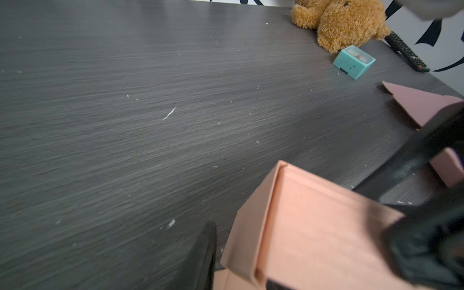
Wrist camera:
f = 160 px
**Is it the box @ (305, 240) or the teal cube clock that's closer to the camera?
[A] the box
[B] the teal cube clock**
A

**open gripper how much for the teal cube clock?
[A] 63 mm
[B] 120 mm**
A

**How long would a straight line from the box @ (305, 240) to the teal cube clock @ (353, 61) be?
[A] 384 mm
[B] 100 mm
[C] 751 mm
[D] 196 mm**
A

